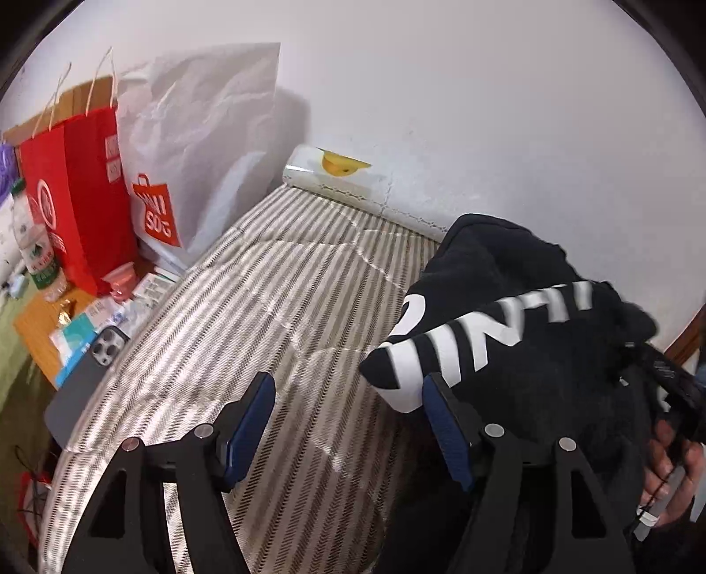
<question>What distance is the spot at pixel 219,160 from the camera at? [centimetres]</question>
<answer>25.4 centimetres.</answer>
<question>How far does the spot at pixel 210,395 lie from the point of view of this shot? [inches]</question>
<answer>4.8 inches.</answer>
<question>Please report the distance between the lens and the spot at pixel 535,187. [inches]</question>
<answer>11.3 inches.</answer>
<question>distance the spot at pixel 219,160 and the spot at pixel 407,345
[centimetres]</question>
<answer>28.6 centimetres.</answer>
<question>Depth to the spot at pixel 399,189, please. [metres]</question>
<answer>0.277 metres.</answer>
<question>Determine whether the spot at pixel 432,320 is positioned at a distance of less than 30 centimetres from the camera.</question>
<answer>Yes.</answer>
